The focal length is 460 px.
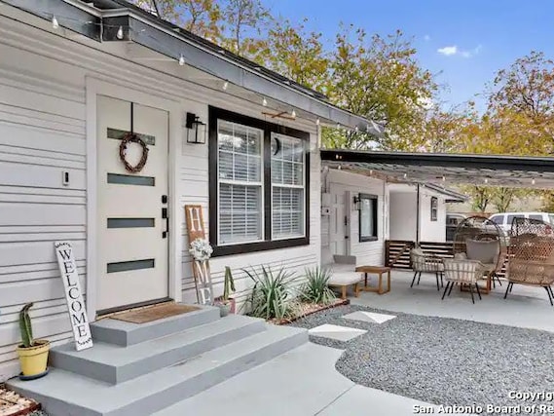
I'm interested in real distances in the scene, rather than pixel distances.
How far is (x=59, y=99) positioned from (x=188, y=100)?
162 cm

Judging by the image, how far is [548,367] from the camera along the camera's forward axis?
427 cm

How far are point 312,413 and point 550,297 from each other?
6.05 m

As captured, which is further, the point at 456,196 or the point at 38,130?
the point at 456,196

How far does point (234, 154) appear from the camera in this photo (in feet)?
19.5

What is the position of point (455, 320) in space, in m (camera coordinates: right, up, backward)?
(2.45, -1.54, -6.21)

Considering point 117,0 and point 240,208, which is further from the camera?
point 240,208

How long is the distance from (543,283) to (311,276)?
153 inches

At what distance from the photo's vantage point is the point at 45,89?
383 centimetres

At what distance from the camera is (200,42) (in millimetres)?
4391

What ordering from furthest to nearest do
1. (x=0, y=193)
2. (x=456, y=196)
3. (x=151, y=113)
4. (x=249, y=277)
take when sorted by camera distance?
(x=456, y=196) > (x=249, y=277) > (x=151, y=113) > (x=0, y=193)

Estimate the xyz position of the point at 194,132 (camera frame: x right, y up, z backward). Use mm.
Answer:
(-956, 878, -5303)

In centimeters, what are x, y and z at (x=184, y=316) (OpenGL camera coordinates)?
(-88, -103, -436)

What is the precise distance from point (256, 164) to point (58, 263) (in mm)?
3109

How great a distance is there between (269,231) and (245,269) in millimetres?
743

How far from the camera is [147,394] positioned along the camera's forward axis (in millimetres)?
3171

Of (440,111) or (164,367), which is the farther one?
(440,111)

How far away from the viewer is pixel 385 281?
9.77 m

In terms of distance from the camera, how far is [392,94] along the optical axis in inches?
637

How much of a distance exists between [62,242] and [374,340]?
3.35 metres

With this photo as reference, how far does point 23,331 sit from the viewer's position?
11.5ft

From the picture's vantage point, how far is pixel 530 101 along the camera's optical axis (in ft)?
55.4

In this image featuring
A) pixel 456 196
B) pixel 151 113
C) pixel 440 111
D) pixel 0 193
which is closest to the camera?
pixel 0 193
